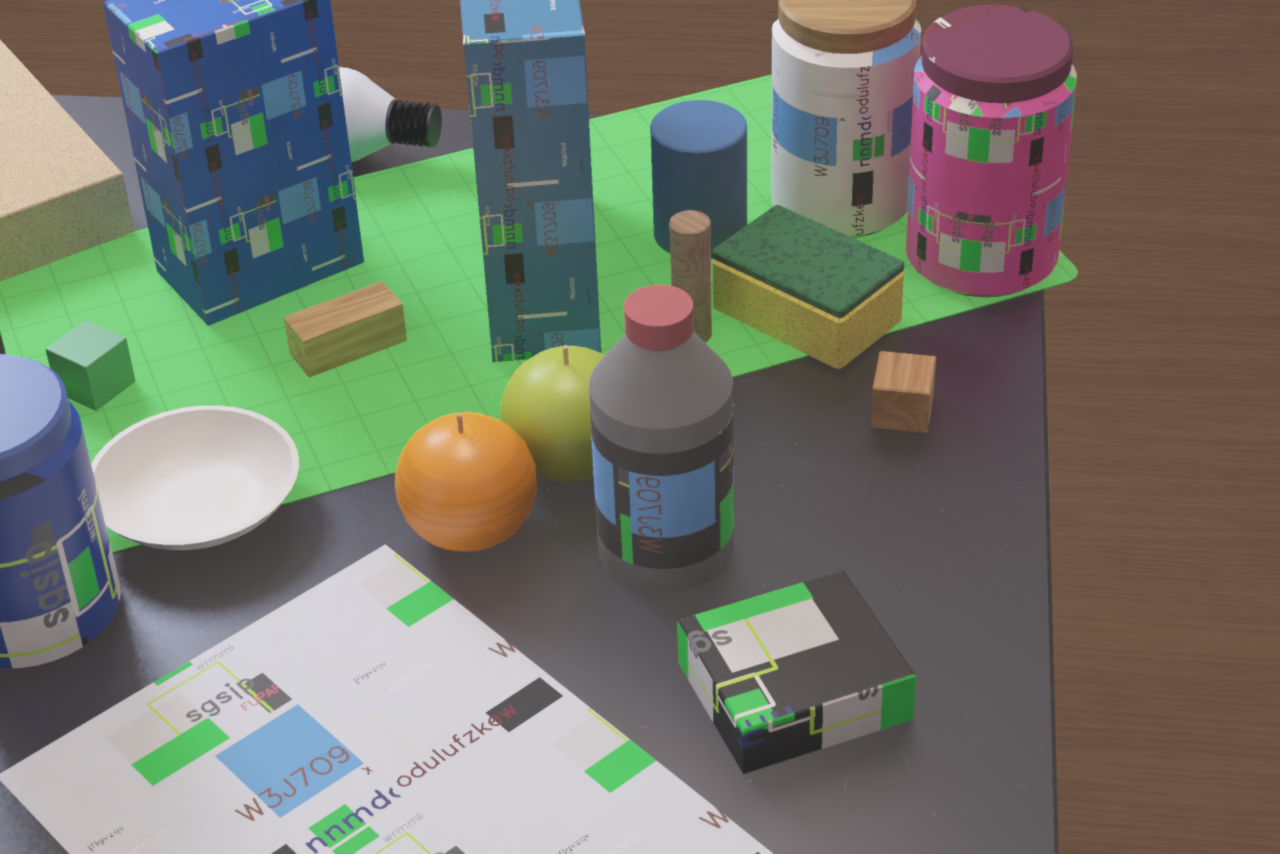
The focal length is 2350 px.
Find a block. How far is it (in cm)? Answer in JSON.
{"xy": [903, 392], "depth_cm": 115.0}
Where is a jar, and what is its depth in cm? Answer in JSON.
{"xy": [843, 110], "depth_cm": 123.3}
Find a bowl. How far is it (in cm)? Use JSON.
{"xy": [194, 476], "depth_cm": 114.8}
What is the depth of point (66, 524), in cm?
101.7
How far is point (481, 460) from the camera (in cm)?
107.1
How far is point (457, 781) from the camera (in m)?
1.00
